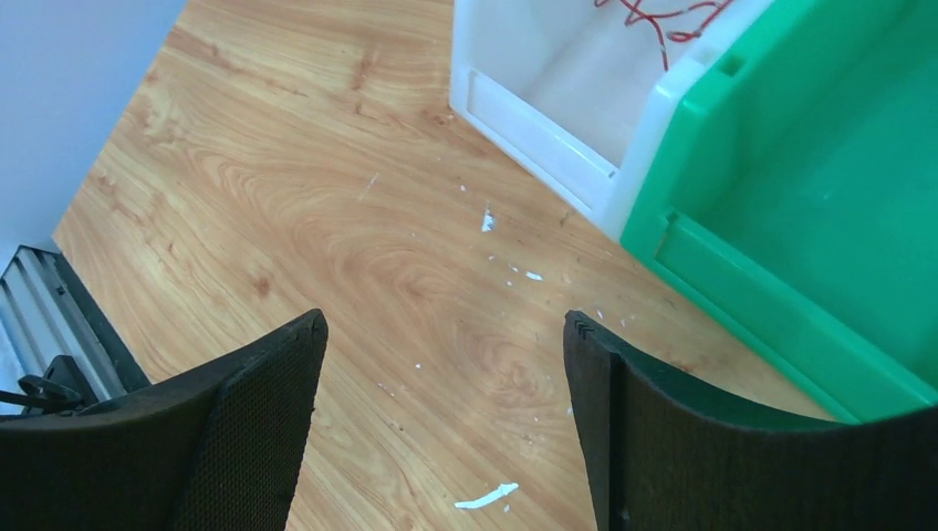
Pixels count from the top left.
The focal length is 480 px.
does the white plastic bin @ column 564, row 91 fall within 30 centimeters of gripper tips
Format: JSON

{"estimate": true}

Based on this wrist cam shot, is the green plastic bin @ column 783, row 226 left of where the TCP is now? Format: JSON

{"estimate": false}

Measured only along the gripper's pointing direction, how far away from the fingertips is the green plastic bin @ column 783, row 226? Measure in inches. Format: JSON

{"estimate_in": 2.1}

